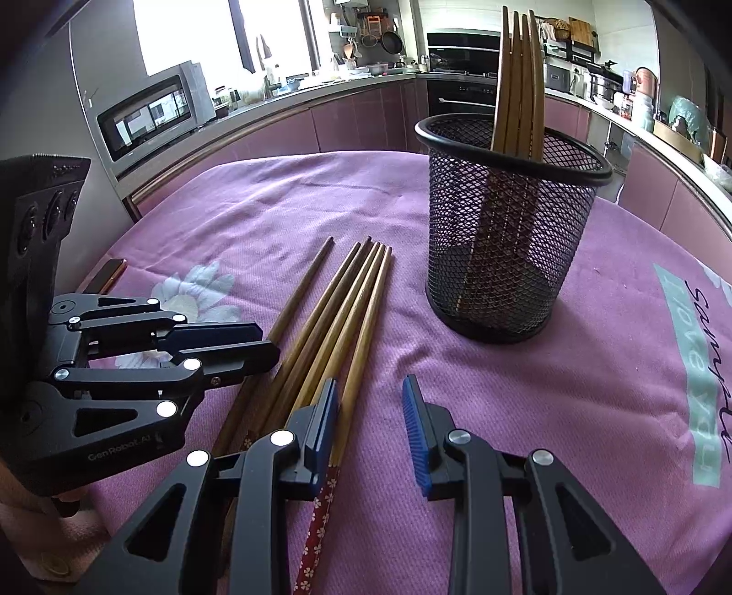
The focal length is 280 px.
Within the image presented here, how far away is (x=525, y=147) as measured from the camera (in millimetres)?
105

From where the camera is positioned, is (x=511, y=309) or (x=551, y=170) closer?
(x=551, y=170)

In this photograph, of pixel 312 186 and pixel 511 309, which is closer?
pixel 511 309

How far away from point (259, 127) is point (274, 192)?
1.948 feet

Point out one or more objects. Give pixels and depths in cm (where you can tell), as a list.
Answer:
- single darker chopstick (306, 284): 18.1 cm
- phone (112, 272)
- black mesh cup (508, 219)

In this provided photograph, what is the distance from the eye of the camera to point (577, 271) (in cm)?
15.9

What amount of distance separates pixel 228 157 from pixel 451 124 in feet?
2.36

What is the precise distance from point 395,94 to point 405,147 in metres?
0.44

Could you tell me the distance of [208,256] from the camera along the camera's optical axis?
22.8cm

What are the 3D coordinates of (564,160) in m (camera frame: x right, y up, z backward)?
(0.102, 0.081, -0.101)

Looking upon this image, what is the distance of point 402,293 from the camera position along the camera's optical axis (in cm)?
16.6

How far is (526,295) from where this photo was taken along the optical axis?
0.371ft

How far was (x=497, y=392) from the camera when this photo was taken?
119mm

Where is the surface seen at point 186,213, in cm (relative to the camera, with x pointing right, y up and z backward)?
(-25.0, 14.2, -31.1)

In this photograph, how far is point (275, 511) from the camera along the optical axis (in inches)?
2.02

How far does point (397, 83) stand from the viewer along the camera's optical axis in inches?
53.65

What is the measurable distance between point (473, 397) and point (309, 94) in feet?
3.60

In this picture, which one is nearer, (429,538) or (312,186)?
(429,538)
